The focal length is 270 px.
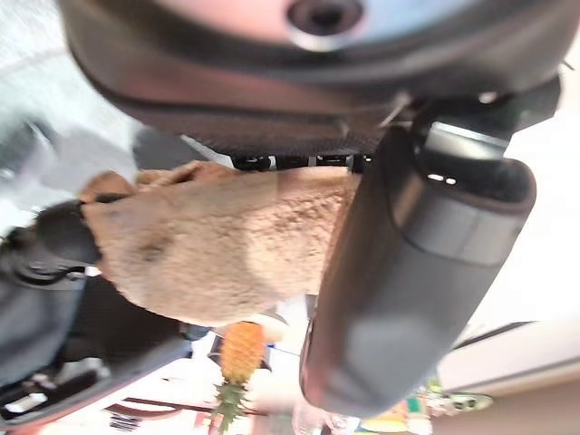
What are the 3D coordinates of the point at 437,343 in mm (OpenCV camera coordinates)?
(34, 29, 71)

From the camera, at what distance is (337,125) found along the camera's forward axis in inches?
2.61

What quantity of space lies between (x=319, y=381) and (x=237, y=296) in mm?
49

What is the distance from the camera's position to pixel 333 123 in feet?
0.216

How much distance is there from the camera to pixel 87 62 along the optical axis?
0.162 feet

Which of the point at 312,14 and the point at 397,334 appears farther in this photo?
the point at 397,334

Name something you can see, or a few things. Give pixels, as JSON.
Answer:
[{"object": "cloth", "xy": [217, 245]}]

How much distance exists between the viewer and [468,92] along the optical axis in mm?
52

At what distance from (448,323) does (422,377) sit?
25 millimetres

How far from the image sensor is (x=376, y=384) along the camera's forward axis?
0.084 m

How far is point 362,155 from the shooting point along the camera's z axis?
3.58 inches

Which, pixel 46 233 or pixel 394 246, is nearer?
pixel 394 246

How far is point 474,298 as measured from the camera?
64mm

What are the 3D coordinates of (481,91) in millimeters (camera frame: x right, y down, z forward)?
(34, -26, 52)

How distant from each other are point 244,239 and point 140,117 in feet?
0.189

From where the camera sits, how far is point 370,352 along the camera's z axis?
0.250 ft

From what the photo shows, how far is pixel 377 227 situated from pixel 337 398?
0.066 m

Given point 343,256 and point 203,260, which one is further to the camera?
point 203,260
